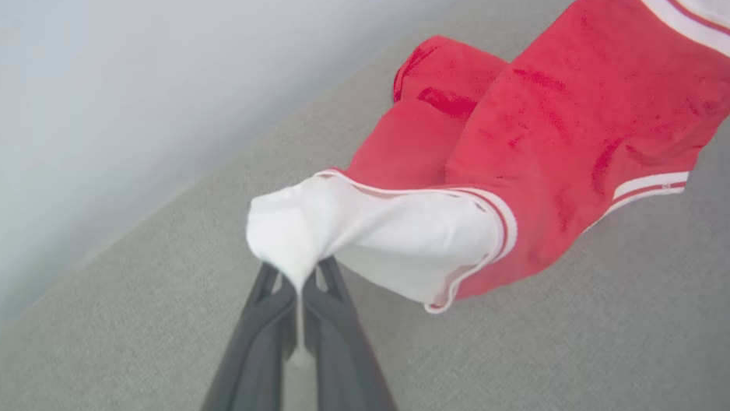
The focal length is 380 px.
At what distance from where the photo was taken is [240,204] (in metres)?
0.432

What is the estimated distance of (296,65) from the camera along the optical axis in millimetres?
644

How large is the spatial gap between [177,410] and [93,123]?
378 millimetres

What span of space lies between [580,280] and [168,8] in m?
0.539

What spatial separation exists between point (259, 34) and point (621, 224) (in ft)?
1.682

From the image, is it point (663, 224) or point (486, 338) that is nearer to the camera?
point (486, 338)

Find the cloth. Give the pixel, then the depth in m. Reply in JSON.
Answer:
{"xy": [436, 79], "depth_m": 0.465}

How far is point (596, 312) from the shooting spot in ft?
1.145

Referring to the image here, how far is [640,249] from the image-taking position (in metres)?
0.377

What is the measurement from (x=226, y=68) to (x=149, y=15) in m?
0.135

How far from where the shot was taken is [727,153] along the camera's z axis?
0.431 meters

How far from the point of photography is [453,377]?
0.322m

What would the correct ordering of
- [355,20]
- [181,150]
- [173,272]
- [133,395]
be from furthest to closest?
[355,20] → [181,150] → [173,272] → [133,395]

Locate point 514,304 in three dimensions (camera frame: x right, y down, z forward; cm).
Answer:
(13.1, 8.7, 35.0)

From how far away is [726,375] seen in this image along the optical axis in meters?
0.335

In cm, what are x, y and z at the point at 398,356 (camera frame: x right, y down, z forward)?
(2.8, 13.0, 33.0)

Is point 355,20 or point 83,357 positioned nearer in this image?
point 83,357

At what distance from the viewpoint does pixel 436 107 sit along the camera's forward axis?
17.92 inches
